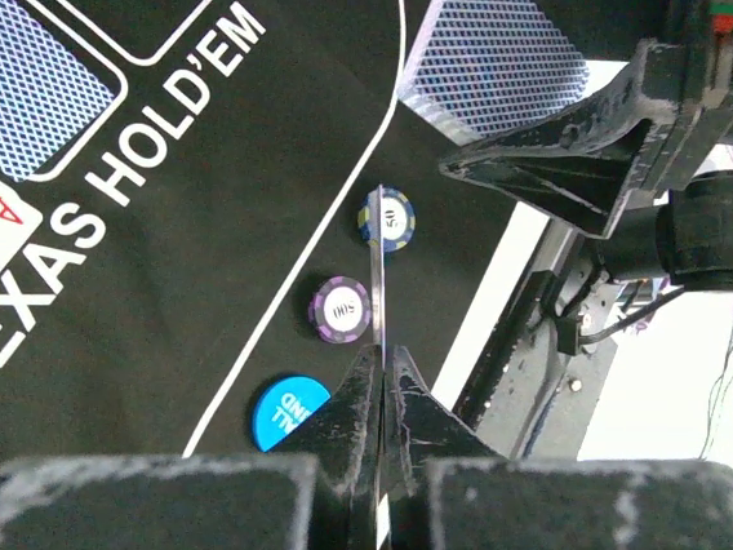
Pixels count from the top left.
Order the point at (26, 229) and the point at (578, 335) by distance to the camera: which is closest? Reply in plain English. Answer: The point at (26, 229) is nearer the lens.
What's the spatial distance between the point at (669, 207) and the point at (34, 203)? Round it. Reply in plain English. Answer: Roughly 43 cm.
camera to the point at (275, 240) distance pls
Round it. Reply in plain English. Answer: Roughly 32 cm.
